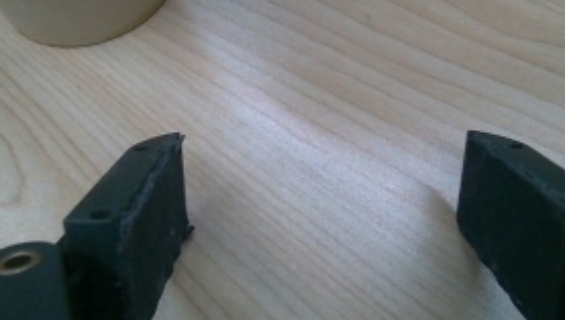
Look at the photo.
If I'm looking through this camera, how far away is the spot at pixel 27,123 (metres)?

The camera is 0.119 m from the spot at pixel 27,123.

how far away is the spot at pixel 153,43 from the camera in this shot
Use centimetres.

13.1 cm from the camera.

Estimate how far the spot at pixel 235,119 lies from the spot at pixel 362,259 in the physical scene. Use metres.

Around 0.049 m, point to point.

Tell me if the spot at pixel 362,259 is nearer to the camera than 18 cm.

yes

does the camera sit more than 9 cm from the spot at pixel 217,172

yes

